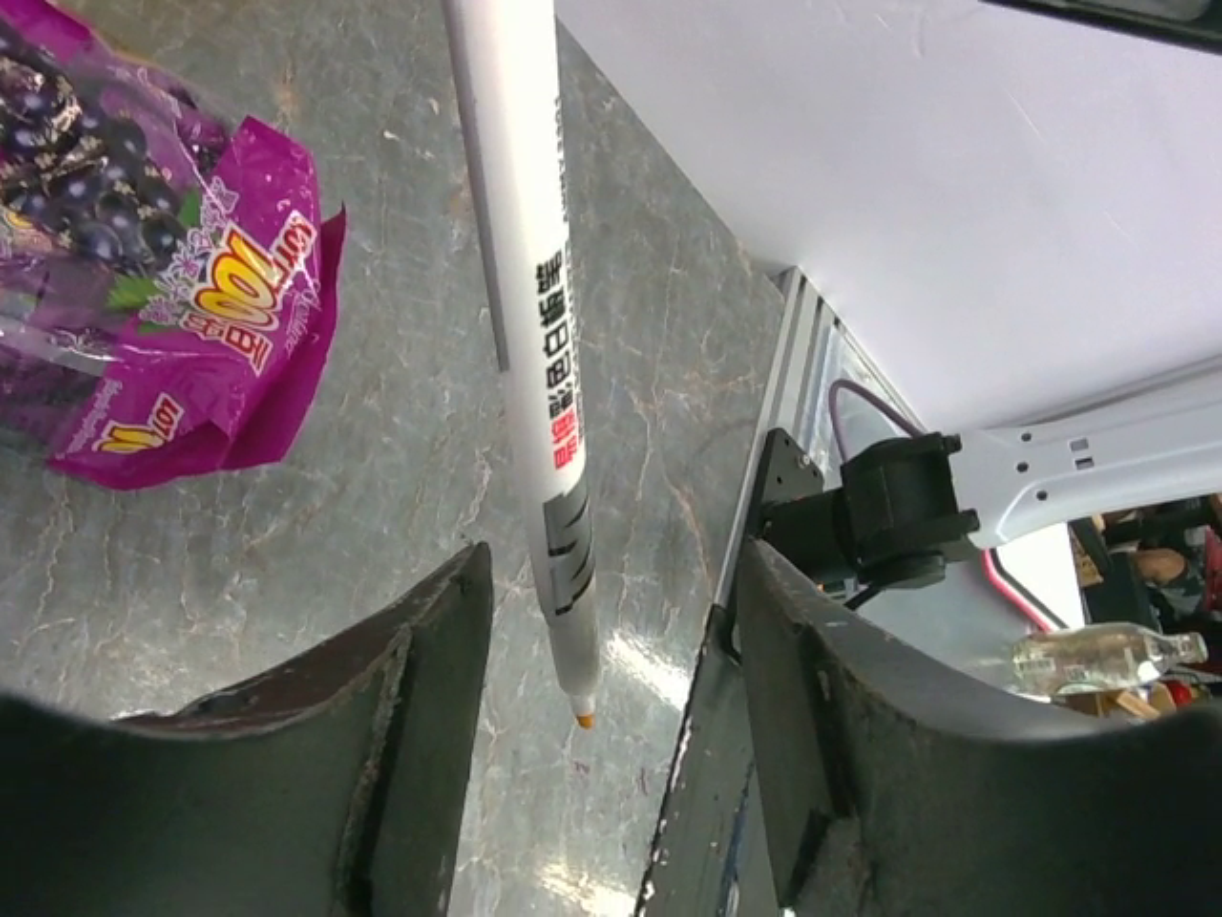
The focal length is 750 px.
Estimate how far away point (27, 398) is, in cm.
22.0
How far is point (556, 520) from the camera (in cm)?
10.1
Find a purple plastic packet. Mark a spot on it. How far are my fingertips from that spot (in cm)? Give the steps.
Where the fingertips would meet: pixel (610, 558), depth ≈ 14.9 cm
Purple plastic packet: pixel (172, 253), depth ≈ 25.1 cm
Ahead = object depth - fingertip depth = 25.1 - 14.9 = 10.2 cm
Right of the fingertips ≈ -15.0 cm
Down from the fingertips ≈ -9.0 cm
Straight-line distance = √(ahead² + right² + down²) = √(10.2² + (-15.0)² + (-9.0)²) = 20.2 cm
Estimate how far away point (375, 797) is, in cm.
7.9
